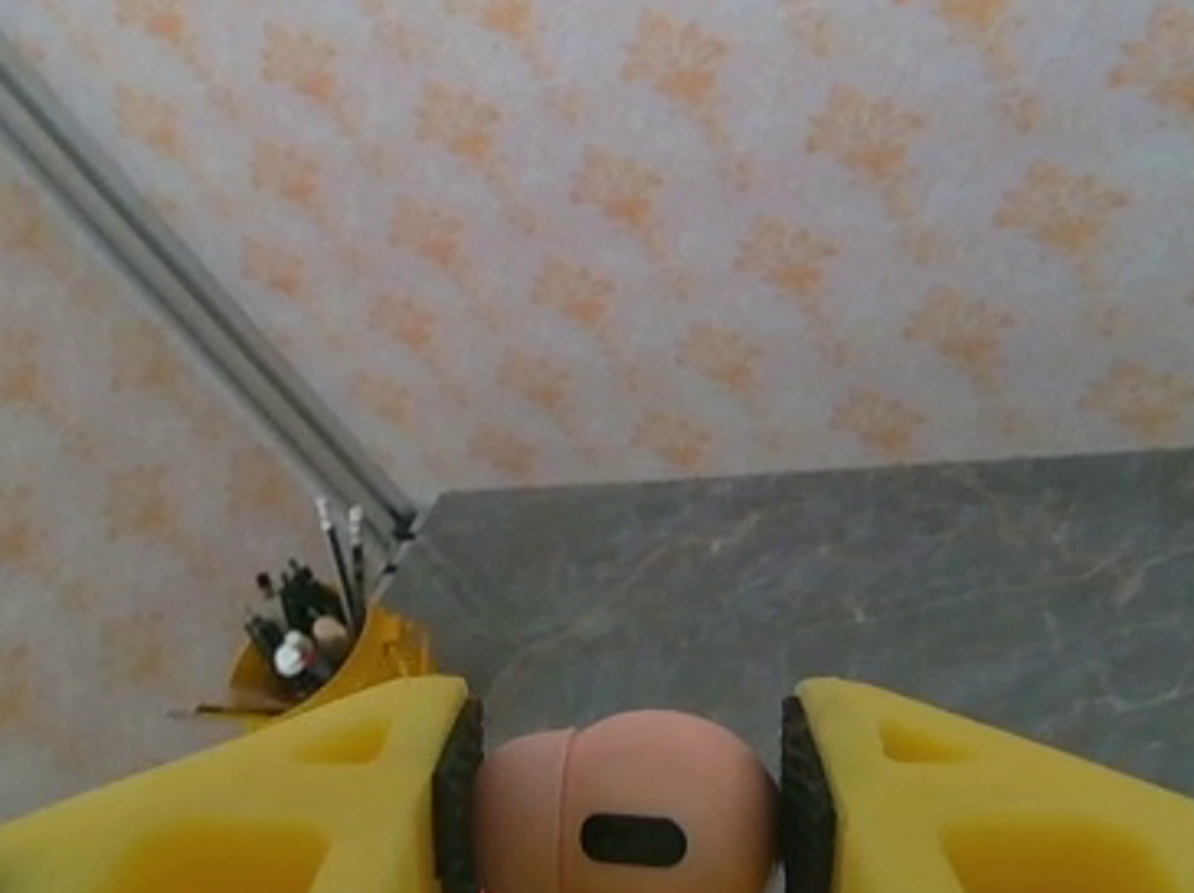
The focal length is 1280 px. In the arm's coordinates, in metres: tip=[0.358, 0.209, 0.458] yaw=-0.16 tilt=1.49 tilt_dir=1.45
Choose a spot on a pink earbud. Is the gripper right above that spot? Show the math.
Pink earbud: pixel (626, 825)
Where the gripper would land: (639, 738)
Offset right in the image ≈ -0.001 m
Offset up in the image ≈ -0.009 m
Image right, in the arm's axes = (cos(yaw), sin(yaw)) = (cos(-0.16), sin(-0.16)) = (0.987, -0.159)
Image up, in the arm's axes = (-sin(yaw), cos(yaw)) = (0.159, 0.987)
Move = offset right × image right + offset up × image up = -0.001 × (0.987, -0.159) + (-0.009) × (0.159, 0.987) = (-0.002, -0.009) m
New position = tip + move = (0.358, 0.209) + (-0.002, -0.009) = (0.356, 0.200) m
Distance to move = √((-0.002)² + (-0.009)²) = 0.009 m
Lined up (within 0.02 m)? 0.009 < 0.02, so yes
